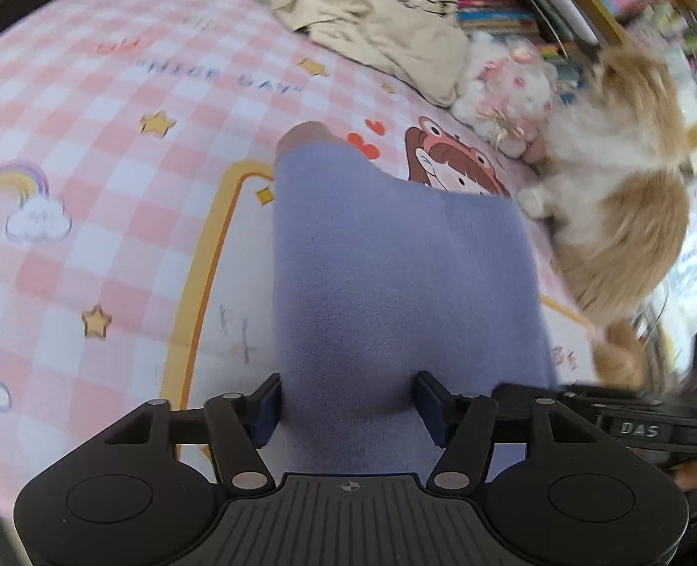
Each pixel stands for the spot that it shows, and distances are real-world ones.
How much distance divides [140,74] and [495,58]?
437mm

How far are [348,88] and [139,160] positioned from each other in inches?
9.54

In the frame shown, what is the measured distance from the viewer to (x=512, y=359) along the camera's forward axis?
17.9cm

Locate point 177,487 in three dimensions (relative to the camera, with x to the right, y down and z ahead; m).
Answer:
(-0.035, 0.040, 0.054)

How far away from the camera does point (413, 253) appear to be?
0.172m

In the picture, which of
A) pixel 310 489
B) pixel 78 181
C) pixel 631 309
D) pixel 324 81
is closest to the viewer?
pixel 310 489

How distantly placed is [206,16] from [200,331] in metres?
0.354

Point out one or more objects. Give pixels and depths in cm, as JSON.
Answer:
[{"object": "folded purple garment", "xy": [397, 274], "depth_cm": 16.1}, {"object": "pink checked blanket", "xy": [98, 218], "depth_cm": 14.7}, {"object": "cat", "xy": [623, 200], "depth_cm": 32.4}]

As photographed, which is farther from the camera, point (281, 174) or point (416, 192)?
point (416, 192)

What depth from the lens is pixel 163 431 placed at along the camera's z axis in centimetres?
7.3

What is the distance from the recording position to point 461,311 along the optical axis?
0.178 m

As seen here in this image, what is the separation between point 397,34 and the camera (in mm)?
373

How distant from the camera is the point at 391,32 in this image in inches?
14.52

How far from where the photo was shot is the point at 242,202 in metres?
0.201

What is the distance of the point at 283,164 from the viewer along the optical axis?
169mm

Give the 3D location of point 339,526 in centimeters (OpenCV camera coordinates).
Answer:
(-0.2, 4.2, 4.9)

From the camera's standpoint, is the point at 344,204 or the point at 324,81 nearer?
the point at 344,204

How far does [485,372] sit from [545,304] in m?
0.243
